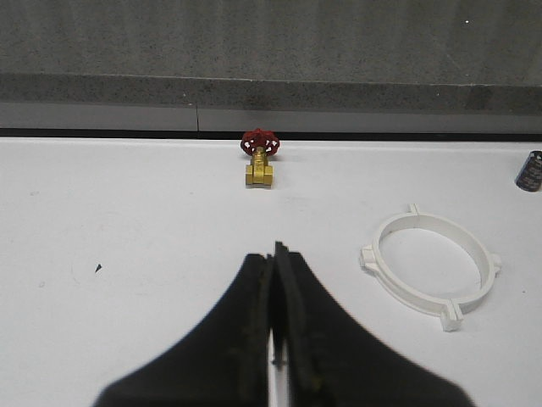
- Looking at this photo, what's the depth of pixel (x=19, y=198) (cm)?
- 49.2 centimeters from the camera.
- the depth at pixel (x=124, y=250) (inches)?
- Close to 17.3 inches.
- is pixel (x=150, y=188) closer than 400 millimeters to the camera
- no
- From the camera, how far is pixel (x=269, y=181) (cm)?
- Around 52.0 centimeters.
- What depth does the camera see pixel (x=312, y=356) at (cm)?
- 6.9 centimeters, roughly.
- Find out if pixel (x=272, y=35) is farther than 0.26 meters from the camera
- yes
